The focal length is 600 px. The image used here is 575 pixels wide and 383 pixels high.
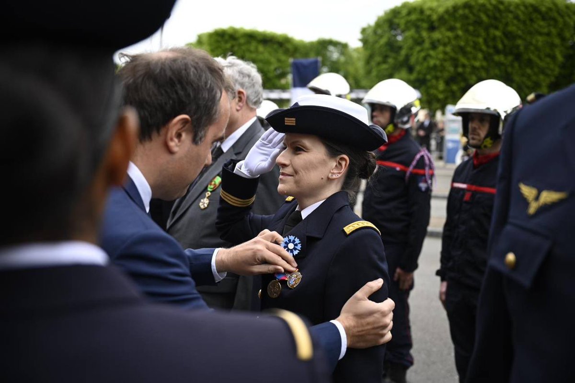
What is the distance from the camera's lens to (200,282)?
2406mm

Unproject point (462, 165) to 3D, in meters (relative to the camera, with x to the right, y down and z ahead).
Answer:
(1.33, -0.20, 4.57)

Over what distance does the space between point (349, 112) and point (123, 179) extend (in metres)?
1.67

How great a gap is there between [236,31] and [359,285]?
4563 centimetres

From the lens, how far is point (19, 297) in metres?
0.72

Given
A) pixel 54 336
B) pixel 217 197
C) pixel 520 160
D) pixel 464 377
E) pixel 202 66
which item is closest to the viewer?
pixel 54 336

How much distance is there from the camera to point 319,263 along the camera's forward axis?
220cm

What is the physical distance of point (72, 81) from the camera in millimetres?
712

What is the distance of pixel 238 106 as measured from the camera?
377 cm

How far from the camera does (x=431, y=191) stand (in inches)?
202

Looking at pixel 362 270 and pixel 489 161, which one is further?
pixel 489 161

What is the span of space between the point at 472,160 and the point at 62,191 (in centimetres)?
401

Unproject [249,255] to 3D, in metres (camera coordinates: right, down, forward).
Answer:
(-0.14, 0.23, 2.17)

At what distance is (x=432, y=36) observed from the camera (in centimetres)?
2788

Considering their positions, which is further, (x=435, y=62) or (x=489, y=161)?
(x=435, y=62)

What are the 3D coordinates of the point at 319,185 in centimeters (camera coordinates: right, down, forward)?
(13, -3, 247)

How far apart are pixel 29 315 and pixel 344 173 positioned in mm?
1899

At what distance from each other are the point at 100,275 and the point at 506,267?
3.22 feet

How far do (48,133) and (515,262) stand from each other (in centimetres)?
108

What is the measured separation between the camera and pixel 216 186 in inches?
132

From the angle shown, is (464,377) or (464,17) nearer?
(464,377)

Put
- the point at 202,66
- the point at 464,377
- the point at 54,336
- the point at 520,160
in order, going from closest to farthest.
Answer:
the point at 54,336 → the point at 520,160 → the point at 202,66 → the point at 464,377

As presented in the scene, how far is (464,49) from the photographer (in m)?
26.8
